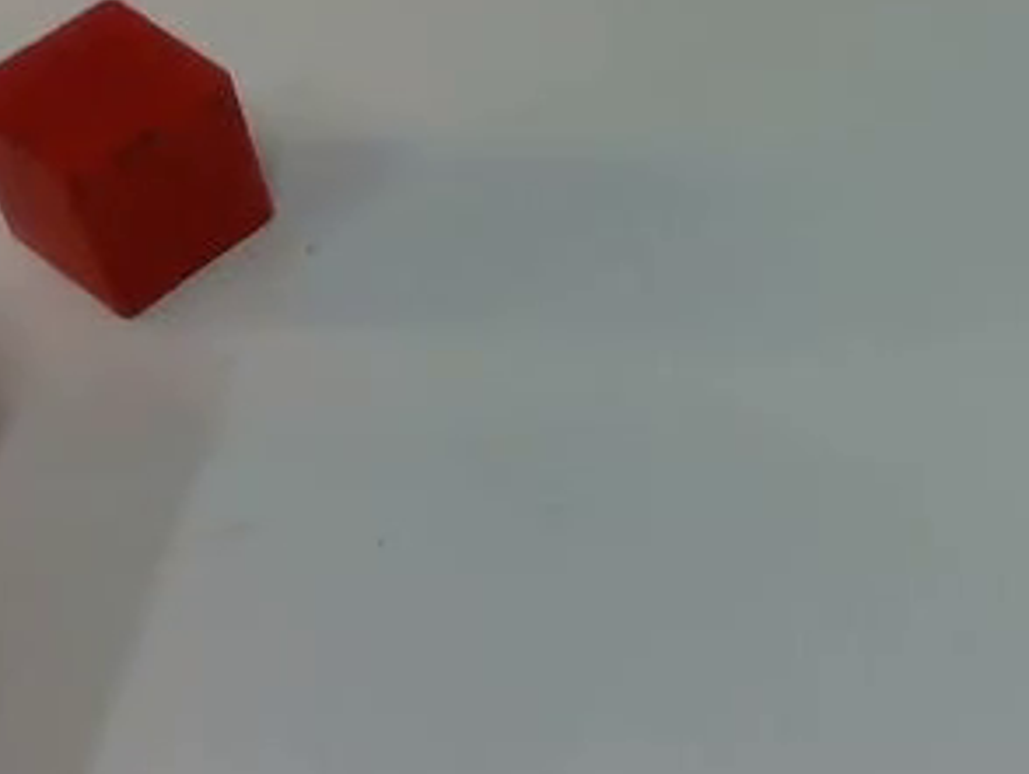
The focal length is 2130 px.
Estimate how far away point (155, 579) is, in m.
0.484
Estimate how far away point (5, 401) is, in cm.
52.1
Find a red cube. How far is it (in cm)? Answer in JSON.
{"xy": [106, 131], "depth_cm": 50.9}
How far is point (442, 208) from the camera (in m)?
0.560
